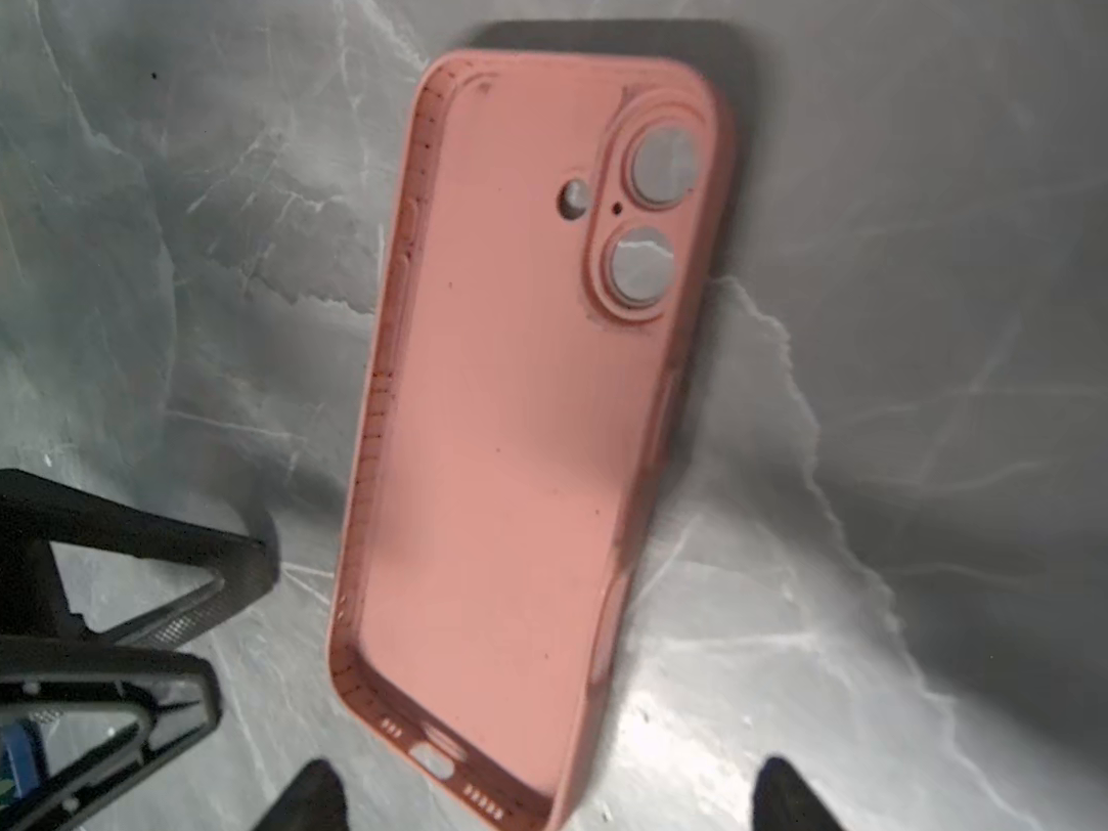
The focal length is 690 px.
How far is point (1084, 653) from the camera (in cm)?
9.8
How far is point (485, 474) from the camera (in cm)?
15.2
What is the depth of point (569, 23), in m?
0.137
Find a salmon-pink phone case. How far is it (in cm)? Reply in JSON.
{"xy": [525, 377], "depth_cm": 14.5}
